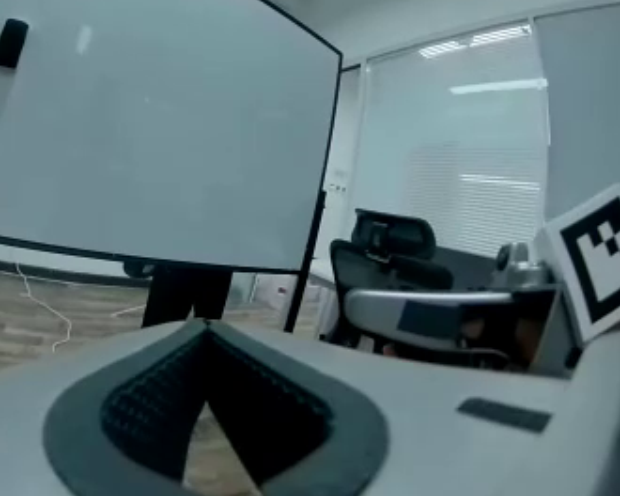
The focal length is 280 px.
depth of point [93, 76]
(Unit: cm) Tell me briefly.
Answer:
42.9 centimetres or so.
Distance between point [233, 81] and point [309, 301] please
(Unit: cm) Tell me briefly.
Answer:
Best guess: 268.9 centimetres.
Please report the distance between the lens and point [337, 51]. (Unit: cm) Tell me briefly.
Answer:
Roughly 102.4 centimetres.
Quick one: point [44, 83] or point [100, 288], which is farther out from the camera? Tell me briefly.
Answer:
Point [100, 288] is the farther one.
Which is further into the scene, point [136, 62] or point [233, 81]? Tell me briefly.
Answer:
Point [233, 81] is further.
